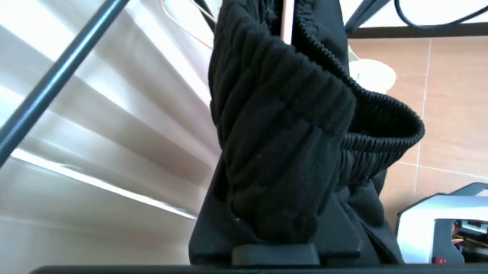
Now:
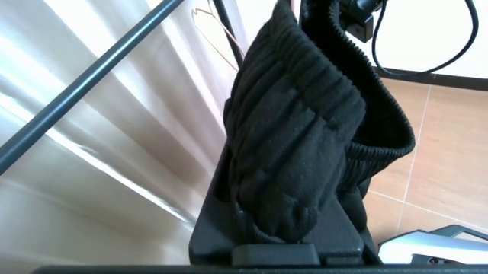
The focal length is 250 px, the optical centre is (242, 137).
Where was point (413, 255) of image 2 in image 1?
[436, 220]
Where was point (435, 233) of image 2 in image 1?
[456, 194]
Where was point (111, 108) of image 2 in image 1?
[92, 117]
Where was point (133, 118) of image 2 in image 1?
[120, 123]
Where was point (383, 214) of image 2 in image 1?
[398, 181]
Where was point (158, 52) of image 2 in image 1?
[133, 46]
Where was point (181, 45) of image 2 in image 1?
[157, 35]
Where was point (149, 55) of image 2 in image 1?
[125, 51]
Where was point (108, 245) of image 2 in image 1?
[119, 259]
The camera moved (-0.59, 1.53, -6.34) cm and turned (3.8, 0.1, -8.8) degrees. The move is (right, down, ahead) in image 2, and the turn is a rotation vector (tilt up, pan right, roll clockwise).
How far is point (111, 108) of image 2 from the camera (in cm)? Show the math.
In image 1: (92, 117)
Lens distortion: small
Without the rotation = (92, 117) rotated by (-3.8, -0.1, 8.8) degrees = (96, 111)
Parallax in x = 96 - 111 = -15 px
Pixels from centre = 96 - 242 = -146 px
Depth = (focal length · move right - pixels from centre · move ahead) / parallax = (250 · (-0.59) - (-146) · (-6.34)) / (-15) = (-147.5 - 925.64) / (-15) = -1073.14 / (-15) = 71.5 cm
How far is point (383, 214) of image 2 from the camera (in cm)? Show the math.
In image 1: (398, 181)
Lens distortion: small
Without the rotation = (398, 181) rotated by (-3.8, -0.1, 8.8) degrees = (390, 222)
Parallax in y = 222 - 214 = 8 px, too small to triangulate
Estimated depth ≈ 121.7 cm
